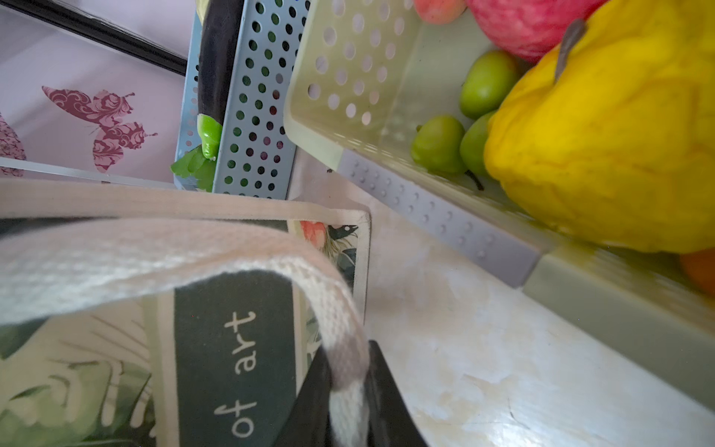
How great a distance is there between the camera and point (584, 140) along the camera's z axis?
0.064 metres

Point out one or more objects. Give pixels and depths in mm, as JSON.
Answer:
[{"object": "lumpy yellow fruit", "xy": [600, 155], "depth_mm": 63}, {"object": "pale green perforated plastic basket", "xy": [348, 58], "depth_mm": 159}]

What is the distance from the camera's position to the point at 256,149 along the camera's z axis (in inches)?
10.11

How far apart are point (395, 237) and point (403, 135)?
0.071 metres

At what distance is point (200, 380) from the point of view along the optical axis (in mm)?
114

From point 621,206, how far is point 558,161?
0.69 inches

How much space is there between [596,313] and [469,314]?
10.2cm

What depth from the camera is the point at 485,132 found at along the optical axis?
11.8 centimetres

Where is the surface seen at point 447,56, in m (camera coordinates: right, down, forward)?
(0.066, -0.095, 0.164)

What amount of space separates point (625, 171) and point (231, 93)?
0.257m

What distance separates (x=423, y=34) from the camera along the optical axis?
6.95 inches

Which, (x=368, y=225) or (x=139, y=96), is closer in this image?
(x=368, y=225)

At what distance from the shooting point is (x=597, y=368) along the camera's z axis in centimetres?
10.9

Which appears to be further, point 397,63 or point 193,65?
point 193,65

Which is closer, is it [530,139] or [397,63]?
[530,139]

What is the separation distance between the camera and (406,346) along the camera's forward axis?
0.573 feet

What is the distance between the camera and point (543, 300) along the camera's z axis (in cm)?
6.0

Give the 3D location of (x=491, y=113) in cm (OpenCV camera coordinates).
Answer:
(7.0, -4.5, 12.2)
